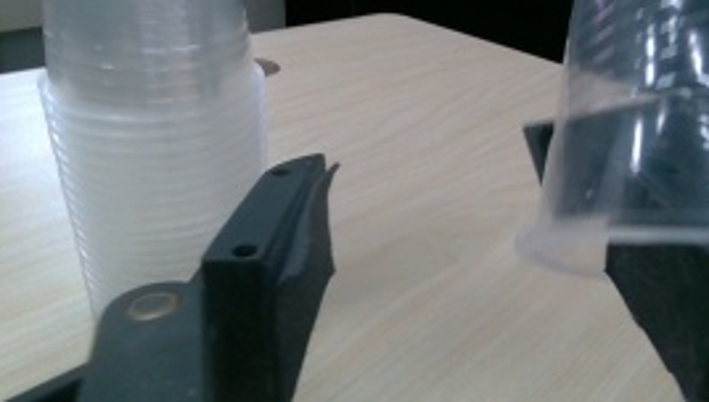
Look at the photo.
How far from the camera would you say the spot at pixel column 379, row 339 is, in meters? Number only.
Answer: 0.227
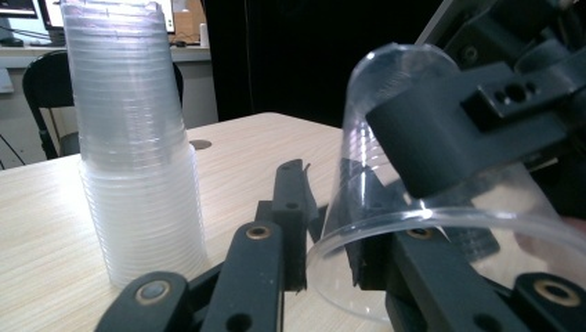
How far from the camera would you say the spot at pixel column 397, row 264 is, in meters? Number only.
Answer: 0.069
